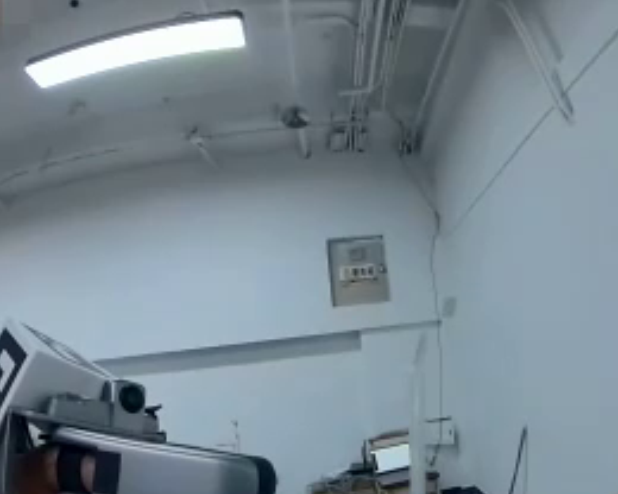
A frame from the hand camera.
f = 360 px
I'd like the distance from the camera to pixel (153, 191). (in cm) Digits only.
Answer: 315.0
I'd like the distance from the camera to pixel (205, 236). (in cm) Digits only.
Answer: 298.1
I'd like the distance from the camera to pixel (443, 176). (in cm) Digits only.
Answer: 254.5
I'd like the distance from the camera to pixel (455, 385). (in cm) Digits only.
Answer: 239.2
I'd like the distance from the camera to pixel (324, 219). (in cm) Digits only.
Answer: 291.7
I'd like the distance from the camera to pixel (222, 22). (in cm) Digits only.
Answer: 169.3
